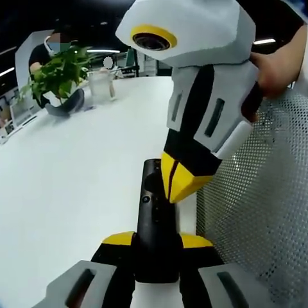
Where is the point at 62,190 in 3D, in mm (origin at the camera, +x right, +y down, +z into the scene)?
(-140, 52, 165)

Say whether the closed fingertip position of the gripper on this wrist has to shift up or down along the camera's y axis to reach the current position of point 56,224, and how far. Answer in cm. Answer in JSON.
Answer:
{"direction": "down", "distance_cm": 2.6}

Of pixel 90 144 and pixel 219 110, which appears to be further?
pixel 90 144

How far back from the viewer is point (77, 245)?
105 millimetres

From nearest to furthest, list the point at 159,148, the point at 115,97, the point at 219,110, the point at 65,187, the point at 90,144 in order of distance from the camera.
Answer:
the point at 219,110
the point at 65,187
the point at 159,148
the point at 90,144
the point at 115,97

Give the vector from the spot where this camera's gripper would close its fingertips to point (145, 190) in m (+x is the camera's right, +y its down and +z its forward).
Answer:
(-0.011, -0.021, 0.023)

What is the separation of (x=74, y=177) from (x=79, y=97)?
420mm

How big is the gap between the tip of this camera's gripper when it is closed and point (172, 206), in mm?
21

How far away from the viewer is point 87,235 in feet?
0.380

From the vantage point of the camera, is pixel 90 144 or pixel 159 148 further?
pixel 90 144

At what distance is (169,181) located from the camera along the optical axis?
0.383 ft

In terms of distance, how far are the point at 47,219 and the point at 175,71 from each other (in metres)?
0.231

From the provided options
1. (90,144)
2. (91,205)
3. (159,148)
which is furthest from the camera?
(90,144)

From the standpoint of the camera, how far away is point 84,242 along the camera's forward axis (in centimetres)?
10.8

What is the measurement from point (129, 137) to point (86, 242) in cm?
20.4

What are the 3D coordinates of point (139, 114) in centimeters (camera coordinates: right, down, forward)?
(-4.0, -11.2, 36.7)

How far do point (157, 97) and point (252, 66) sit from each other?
49.4cm

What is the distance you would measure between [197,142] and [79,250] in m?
0.154

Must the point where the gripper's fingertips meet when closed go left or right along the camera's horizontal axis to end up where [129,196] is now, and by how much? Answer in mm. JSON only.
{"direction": "left", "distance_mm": 32}

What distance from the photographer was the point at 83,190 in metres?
0.166

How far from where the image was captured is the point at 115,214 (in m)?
0.138

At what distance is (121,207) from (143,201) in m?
0.032

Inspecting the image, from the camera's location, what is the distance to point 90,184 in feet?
0.572

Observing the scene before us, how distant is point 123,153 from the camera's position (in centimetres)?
22.6

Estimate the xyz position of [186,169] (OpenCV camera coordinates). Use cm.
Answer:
(2.3, 1.1, 9.7)

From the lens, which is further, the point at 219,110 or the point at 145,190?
the point at 145,190

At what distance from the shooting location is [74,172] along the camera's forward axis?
195 millimetres
